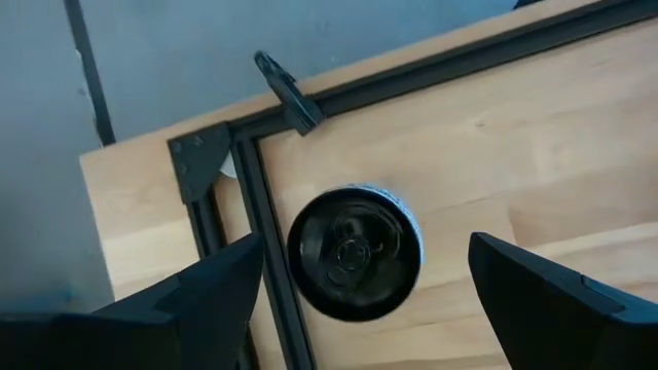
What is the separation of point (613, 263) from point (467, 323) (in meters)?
0.12

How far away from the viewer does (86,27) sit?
50.97 inches

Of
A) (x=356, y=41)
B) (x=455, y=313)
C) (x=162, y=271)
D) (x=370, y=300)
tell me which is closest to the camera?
(x=370, y=300)

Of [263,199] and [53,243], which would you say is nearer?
[263,199]

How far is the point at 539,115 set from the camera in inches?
10.21

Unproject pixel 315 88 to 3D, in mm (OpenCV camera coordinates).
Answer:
(-14, -85, 284)

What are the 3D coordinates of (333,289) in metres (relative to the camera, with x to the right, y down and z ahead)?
(0.001, 0.040, 0.133)

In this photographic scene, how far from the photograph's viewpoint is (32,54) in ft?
4.49

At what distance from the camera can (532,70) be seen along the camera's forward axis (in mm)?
259

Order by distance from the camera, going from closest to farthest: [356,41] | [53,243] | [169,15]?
[356,41] < [169,15] < [53,243]

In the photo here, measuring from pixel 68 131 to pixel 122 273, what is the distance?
1.34 metres

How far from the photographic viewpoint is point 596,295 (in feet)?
0.21

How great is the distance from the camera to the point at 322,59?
1047 mm

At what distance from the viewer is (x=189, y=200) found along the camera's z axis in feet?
0.98

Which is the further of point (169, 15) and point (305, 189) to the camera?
point (169, 15)

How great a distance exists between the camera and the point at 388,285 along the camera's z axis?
0.13 m

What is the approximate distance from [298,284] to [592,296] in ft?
0.32

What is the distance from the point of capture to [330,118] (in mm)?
292

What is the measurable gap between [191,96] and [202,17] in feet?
0.91

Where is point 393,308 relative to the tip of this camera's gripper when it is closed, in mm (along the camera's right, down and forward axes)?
(14, 29, 22)

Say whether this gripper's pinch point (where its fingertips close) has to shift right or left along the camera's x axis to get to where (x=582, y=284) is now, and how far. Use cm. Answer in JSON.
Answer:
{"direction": "right", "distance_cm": 4.2}

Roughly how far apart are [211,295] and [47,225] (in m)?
1.74

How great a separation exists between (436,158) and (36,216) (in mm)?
1728

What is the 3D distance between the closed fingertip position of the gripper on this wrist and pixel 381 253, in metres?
0.02

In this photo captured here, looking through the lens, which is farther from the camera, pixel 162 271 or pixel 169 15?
pixel 169 15

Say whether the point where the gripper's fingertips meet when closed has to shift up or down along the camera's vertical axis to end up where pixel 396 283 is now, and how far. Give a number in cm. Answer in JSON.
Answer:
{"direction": "down", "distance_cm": 1.8}

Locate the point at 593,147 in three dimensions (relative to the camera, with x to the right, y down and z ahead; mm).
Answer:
(201, -31, 253)
